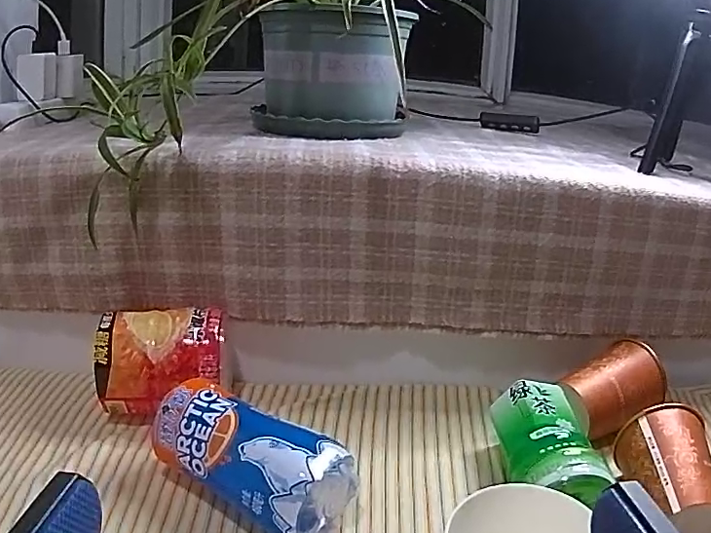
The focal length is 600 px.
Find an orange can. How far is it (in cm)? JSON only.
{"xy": [158, 361], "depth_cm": 42.1}
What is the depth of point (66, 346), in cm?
49.8
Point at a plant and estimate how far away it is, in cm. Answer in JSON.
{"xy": [332, 49], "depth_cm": 49.0}
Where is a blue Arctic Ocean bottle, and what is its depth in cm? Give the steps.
Position in the image: (256, 466)
Edge pixels: (228, 509), (274, 417)
Size in pixels = sqrt((274 - 228)**2 + (509 - 417)**2) = 103 px
True size ~ 6.3 cm
Distance = focal length * true size / size in pixels = 600 * 6.3 / 103 = 36.7 cm
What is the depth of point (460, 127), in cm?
63.2
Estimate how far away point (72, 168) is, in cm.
43.4
